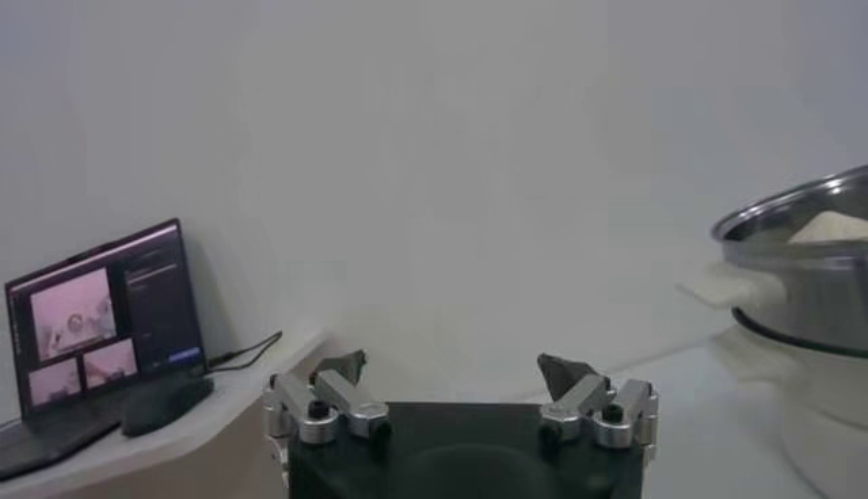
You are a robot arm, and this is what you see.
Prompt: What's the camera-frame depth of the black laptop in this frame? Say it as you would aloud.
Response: Seventy-seven centimetres.

